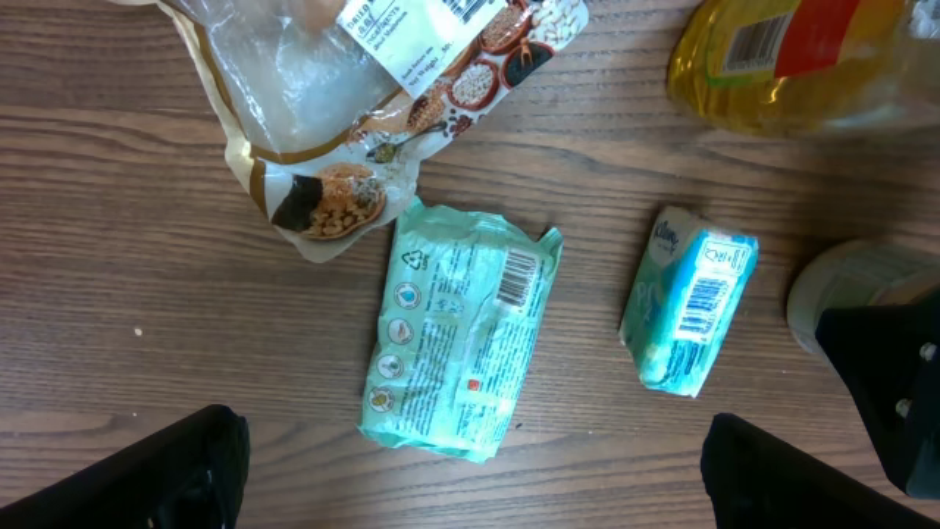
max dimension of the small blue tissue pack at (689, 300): 2.9 in
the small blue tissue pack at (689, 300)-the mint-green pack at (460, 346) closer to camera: The small blue tissue pack
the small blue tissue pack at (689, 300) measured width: 1.9 in
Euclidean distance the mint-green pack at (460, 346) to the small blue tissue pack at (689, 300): 4.1 in
